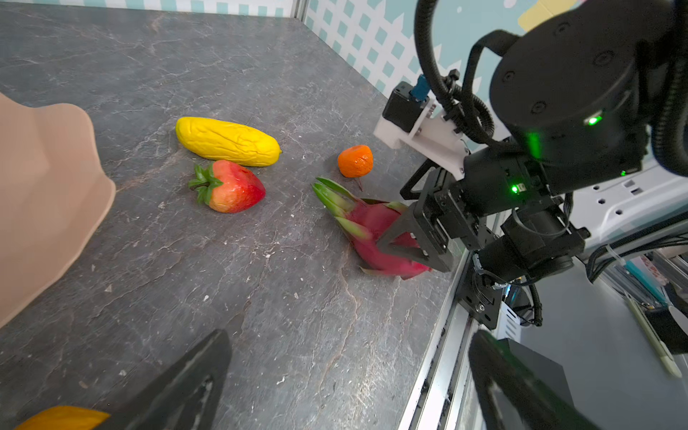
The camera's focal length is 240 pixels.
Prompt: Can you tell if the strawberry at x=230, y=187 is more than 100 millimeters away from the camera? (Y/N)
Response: Y

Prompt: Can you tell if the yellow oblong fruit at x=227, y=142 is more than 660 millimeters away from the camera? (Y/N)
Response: N

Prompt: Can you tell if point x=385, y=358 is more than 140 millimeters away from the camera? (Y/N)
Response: Y

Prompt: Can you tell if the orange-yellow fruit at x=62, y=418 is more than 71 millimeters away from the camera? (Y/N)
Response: Y

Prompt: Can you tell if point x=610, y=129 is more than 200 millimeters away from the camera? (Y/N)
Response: N

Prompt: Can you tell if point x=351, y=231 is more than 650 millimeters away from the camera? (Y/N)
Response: N

